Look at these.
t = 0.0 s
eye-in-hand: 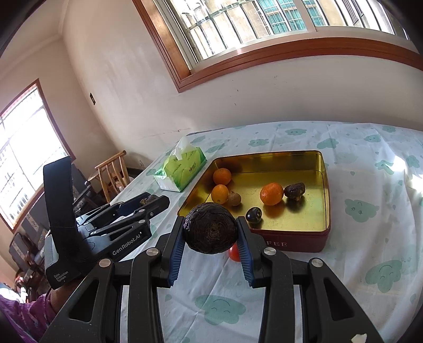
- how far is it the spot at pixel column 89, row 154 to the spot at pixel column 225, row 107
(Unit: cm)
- about 252.7 centimetres
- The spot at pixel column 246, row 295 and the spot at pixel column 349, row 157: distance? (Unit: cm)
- about 34.0 centimetres
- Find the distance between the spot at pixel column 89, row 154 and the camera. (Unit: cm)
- about 215.5 centimetres
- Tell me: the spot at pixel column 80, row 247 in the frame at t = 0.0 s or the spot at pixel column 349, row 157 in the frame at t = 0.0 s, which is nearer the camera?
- the spot at pixel column 80, row 247 in the frame at t = 0.0 s
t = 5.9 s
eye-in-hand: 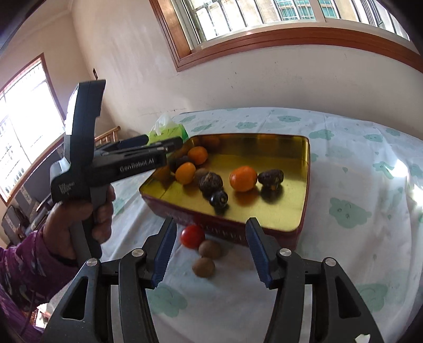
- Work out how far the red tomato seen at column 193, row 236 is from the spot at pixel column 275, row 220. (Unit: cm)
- about 10.3 centimetres
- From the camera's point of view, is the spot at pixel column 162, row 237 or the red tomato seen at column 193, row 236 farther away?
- the red tomato seen at column 193, row 236
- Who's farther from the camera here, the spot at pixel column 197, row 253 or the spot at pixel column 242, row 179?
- the spot at pixel column 242, row 179
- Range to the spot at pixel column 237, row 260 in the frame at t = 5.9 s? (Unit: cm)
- about 16.5 centimetres
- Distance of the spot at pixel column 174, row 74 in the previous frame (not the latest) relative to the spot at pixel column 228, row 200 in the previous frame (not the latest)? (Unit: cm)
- about 81.8 centimetres
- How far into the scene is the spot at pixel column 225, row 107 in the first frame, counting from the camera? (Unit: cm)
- about 75.5 centimetres
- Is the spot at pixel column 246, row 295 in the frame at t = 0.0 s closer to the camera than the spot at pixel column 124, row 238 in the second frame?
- yes
